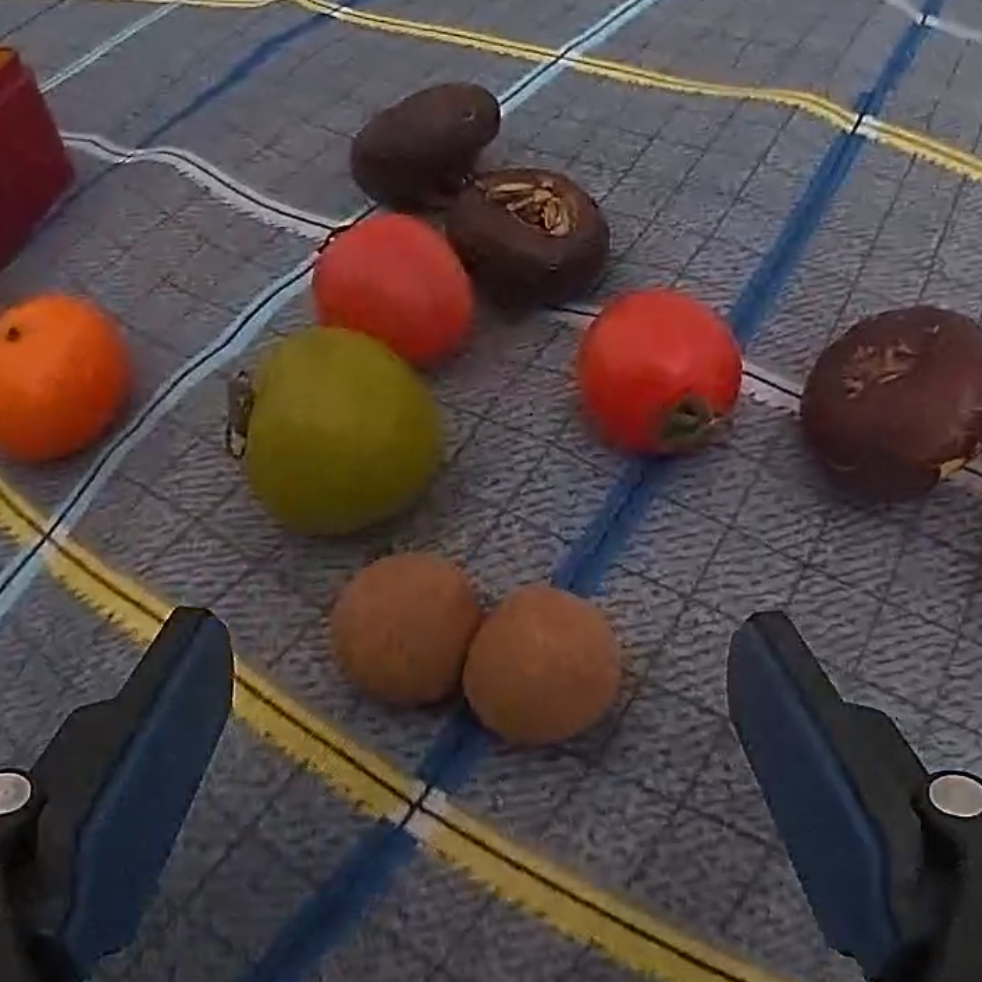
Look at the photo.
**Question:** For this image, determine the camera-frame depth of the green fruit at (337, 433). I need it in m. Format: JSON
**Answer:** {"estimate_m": 0.143}

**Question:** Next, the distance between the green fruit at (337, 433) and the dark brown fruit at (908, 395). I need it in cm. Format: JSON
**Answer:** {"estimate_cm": 10.0}

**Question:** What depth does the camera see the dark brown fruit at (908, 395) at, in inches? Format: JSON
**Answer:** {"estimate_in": 5.4}

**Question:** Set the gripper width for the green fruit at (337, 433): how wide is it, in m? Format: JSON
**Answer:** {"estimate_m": 0.036}

